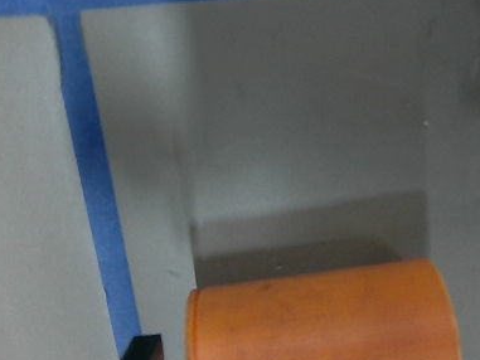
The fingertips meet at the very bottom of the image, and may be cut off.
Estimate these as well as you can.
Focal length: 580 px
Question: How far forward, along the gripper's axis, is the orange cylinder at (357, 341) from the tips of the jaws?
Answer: 10 millimetres

